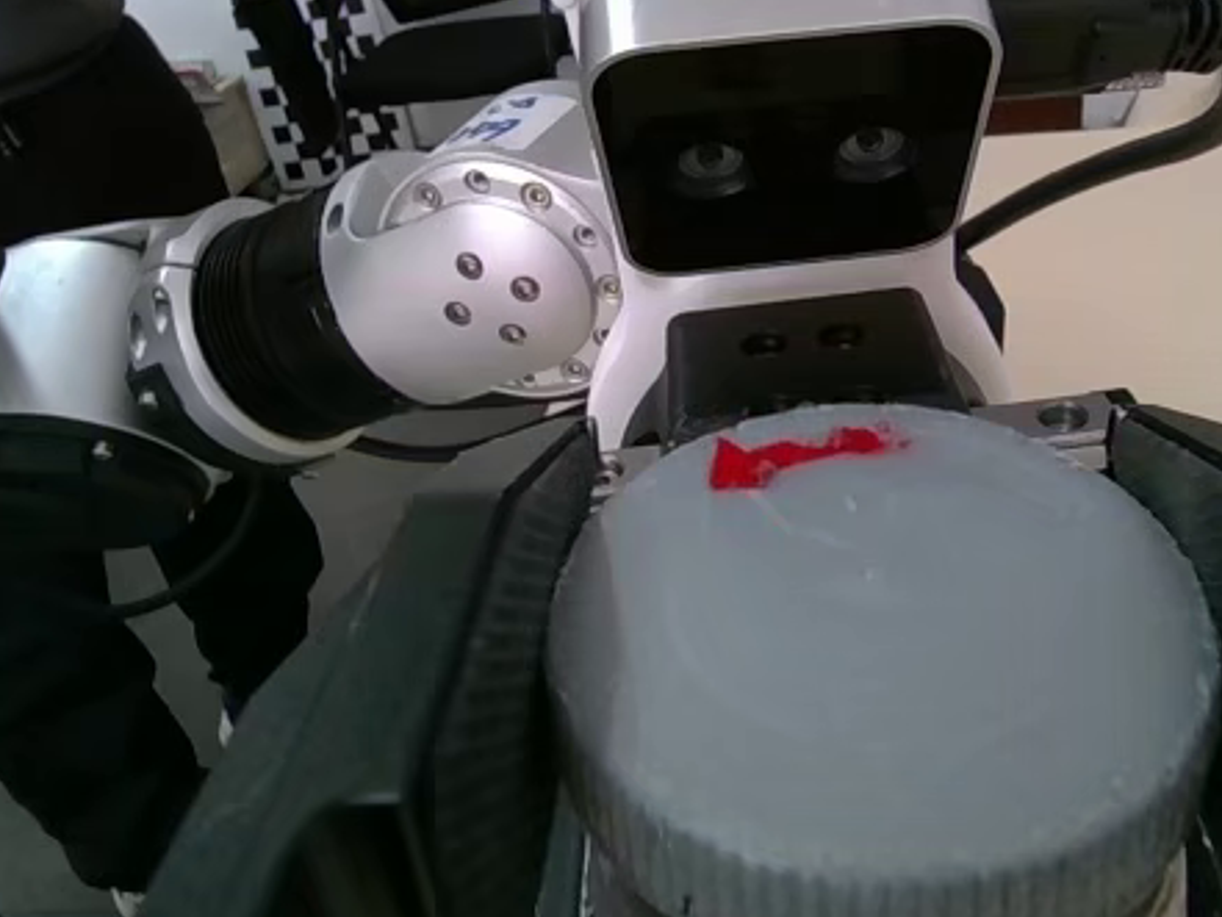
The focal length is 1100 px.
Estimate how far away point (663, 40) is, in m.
0.104
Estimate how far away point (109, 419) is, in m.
0.247
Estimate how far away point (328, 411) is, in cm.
25.1
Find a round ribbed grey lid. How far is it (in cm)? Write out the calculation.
Pixel: (885, 705)
Edge pixels: (555, 695), (1217, 695)
Span in the image = 1217 - 555 = 662 px
True span ~ 4.3 cm
Depth = focal length * true span / span in the image = 1100 * 4.3 / 662 = 7.1 cm
